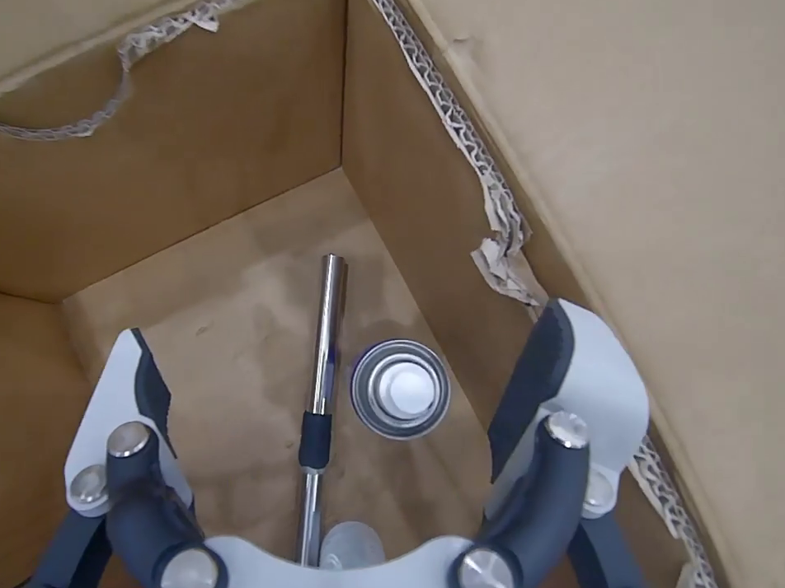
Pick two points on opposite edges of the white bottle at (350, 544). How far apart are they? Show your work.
Real size: about 3.7 cm
Opposite edges: (320, 546), (381, 543)
Size in pixels = sqrt((381 - 320)^2 + (546 - 543)^2) = 61 px
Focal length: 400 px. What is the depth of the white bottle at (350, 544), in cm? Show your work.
Depth = focal length * real size / size in pixels = 400 * 3.7 / 61 = 24.3 cm
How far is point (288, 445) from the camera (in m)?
0.255
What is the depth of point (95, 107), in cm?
13.9
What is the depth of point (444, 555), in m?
0.059
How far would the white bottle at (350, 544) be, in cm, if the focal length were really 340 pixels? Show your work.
Depth = focal length * real size / size in pixels = 340 * 3.7 / 61 = 20.6 cm
